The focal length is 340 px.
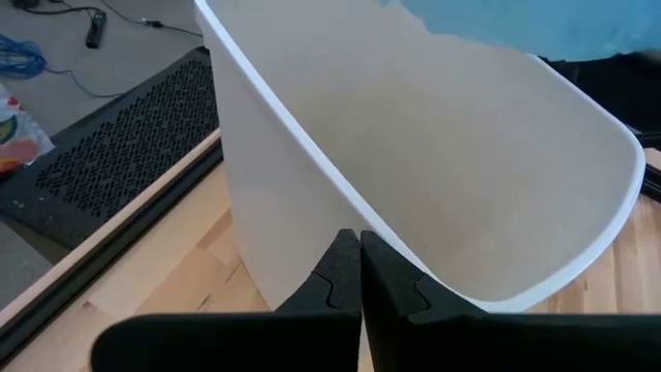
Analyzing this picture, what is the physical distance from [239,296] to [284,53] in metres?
0.256

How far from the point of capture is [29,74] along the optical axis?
4.853 ft

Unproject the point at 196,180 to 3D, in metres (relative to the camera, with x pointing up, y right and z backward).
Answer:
(0.012, -0.176, -0.431)

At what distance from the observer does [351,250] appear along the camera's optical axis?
0.088m

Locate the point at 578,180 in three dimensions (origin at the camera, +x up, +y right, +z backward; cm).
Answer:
(0.6, 14.9, -20.1)

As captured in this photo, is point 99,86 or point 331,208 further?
point 99,86

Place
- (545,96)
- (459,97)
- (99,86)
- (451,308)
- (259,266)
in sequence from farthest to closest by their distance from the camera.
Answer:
1. (99,86)
2. (259,266)
3. (459,97)
4. (545,96)
5. (451,308)

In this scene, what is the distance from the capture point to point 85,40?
1.688m

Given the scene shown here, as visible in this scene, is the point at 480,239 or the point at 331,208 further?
the point at 480,239

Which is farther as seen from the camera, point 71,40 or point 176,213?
point 71,40

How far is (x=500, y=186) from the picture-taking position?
0.826ft

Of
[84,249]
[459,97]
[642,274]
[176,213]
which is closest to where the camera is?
[459,97]

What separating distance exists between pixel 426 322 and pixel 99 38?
87.43 inches

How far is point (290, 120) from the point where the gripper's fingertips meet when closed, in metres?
0.059

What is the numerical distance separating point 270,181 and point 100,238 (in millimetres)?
285

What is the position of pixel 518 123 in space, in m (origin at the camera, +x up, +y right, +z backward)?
(0.046, 0.129, -0.231)

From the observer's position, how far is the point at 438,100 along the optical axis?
0.900 feet

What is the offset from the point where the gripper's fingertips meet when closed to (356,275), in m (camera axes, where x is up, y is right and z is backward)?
(0.000, -0.005, 0.036)

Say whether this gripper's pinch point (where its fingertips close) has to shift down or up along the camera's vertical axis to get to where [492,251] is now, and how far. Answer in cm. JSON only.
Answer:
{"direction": "down", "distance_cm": 2.7}

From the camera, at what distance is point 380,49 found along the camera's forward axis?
0.283 meters

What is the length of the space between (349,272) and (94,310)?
14.17 inches

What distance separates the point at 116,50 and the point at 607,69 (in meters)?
2.067

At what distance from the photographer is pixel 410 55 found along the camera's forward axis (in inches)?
10.86

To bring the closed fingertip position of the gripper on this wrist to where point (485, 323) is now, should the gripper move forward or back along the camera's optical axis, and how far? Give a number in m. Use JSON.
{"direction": "back", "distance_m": 0.072}

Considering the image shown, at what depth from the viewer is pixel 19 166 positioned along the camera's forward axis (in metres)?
1.026

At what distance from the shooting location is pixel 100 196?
2.116 feet

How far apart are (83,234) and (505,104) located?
69.2cm
